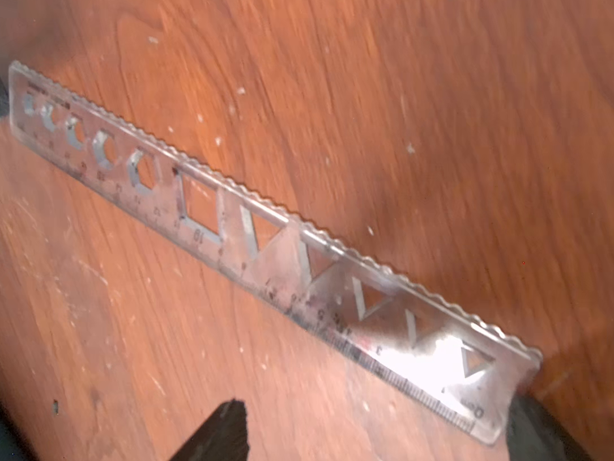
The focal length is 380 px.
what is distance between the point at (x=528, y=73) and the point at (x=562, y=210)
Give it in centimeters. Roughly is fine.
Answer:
3 centimeters
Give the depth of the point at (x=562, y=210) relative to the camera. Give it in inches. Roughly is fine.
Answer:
3 inches
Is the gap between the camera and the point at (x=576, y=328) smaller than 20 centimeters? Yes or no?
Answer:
Yes
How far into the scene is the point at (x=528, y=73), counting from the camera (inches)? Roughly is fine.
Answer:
3 inches
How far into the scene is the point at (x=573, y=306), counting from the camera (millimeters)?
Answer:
74 millimeters
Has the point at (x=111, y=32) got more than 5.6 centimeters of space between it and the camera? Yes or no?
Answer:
Yes
